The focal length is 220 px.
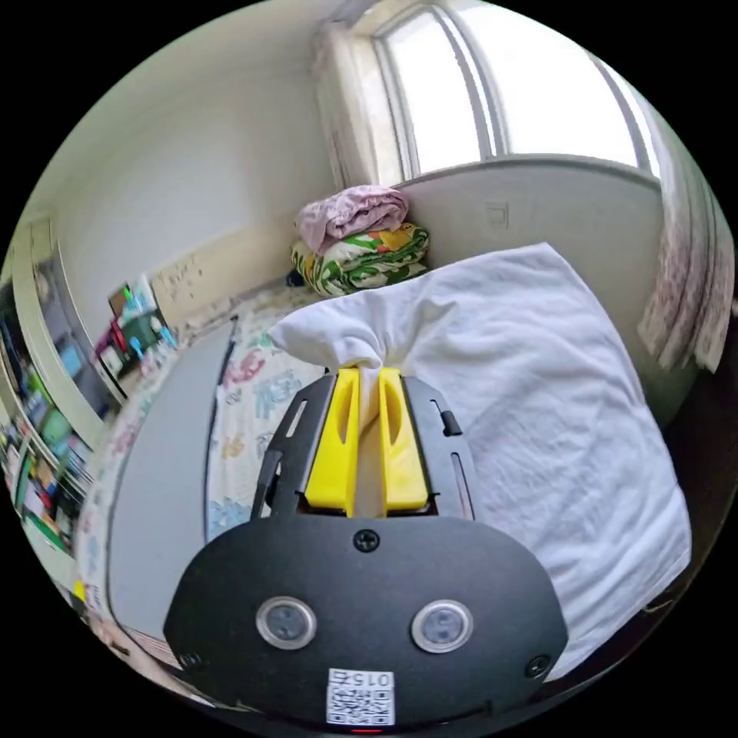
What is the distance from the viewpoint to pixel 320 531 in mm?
46

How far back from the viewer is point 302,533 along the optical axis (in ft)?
0.15

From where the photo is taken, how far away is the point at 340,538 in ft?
0.15
